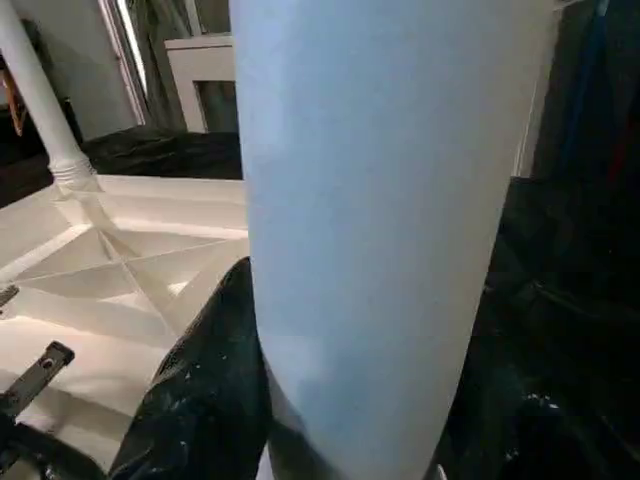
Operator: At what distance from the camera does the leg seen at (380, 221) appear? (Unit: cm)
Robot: 5.1 cm
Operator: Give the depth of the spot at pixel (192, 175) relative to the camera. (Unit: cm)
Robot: 71.3 cm
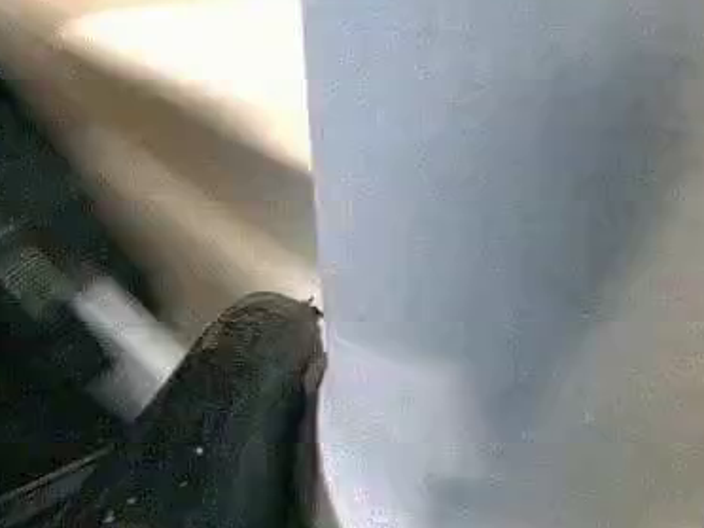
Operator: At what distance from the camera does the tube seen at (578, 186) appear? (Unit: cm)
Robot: 4.6 cm
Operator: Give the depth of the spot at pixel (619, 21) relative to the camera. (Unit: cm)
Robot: 4.0 cm
